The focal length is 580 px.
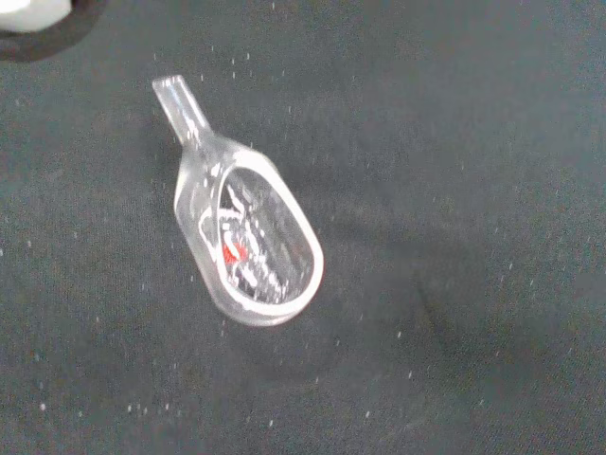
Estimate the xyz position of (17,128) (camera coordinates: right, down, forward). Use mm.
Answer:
(-98, -34, 199)

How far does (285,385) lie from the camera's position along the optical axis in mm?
167

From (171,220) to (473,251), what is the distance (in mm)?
113

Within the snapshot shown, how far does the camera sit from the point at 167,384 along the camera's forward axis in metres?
0.16

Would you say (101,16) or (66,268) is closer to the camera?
(66,268)

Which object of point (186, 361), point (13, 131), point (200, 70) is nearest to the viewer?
point (186, 361)

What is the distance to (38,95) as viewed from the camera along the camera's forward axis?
0.692 ft

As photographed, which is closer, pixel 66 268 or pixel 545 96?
pixel 66 268

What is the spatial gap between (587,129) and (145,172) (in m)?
0.22

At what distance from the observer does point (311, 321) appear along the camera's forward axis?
18.3 centimetres

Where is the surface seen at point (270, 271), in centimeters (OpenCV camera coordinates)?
(-1.2, 1.4, 18.9)

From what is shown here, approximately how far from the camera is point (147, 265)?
0.588 ft

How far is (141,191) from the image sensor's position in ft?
0.64

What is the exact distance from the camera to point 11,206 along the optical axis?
0.588 feet

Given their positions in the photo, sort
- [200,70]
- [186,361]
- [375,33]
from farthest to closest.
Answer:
[375,33] > [200,70] > [186,361]

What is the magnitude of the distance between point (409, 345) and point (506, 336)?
3.8 centimetres

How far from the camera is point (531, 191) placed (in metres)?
0.25

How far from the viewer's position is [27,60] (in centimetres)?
22.0

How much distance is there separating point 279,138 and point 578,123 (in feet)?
0.55

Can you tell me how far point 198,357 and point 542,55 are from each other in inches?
10.80

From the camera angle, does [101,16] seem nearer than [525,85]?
Yes

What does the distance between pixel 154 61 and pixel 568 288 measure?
0.617 feet

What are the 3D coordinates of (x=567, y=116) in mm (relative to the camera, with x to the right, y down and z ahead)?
(135, -58, 302)
